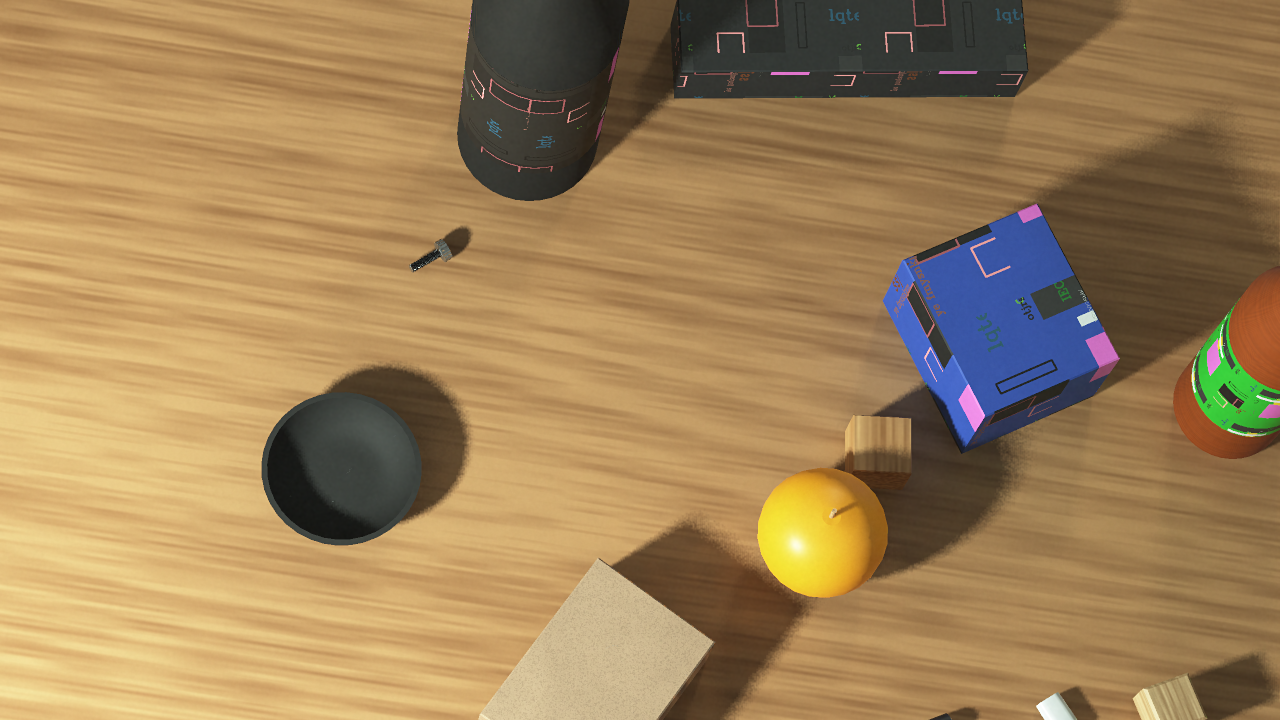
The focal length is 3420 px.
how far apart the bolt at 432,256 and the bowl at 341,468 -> Roughly 0.13 m
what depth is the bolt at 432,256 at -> Roughly 1.81 m
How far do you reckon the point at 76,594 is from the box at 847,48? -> Roughly 0.50 m
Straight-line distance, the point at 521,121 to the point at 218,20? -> Roughly 0.21 m
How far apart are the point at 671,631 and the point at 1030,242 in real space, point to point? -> Roughly 0.28 m
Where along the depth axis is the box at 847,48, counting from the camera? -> Roughly 1.83 m
